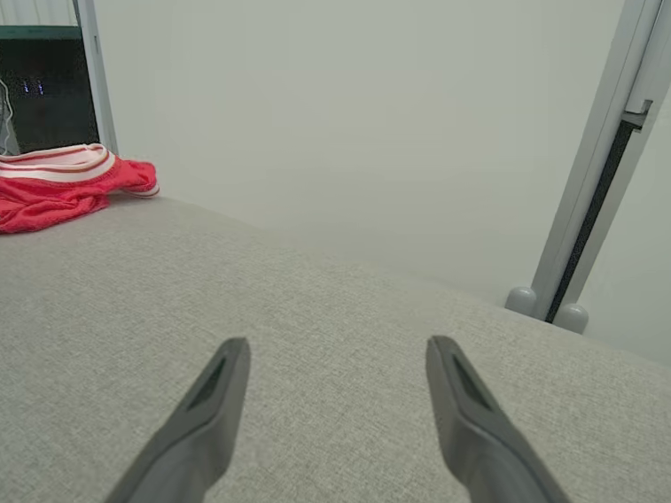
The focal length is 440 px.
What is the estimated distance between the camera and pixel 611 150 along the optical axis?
0.56 m

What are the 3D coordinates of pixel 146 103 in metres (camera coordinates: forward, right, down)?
(0.996, -0.414, -0.322)

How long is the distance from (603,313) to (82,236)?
2.103 ft

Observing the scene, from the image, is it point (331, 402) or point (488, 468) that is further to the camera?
point (331, 402)

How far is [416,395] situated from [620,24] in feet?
1.69

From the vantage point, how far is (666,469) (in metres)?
0.19

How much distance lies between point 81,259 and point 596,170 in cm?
58.6

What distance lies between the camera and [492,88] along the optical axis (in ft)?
1.98

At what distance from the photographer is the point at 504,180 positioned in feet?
2.06

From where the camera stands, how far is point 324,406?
20.8cm

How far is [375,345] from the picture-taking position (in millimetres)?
263

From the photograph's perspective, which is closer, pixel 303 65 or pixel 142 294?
pixel 142 294

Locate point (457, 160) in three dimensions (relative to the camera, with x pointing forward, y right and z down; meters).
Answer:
(0.657, 0.176, -0.129)

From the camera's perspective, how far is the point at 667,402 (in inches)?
9.76

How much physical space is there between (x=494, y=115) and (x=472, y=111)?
2.9 cm

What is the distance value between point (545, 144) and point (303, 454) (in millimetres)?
547

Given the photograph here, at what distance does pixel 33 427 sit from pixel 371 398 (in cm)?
15.9

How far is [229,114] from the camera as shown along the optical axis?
2.864ft

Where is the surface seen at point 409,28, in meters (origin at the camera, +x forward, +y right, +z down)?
(0.643, 0.100, -0.303)

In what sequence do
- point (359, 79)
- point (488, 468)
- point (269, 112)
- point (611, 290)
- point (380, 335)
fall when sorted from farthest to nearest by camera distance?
point (269, 112), point (359, 79), point (611, 290), point (380, 335), point (488, 468)

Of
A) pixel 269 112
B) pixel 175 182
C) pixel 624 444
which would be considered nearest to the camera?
pixel 624 444

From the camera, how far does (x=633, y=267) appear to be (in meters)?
0.57
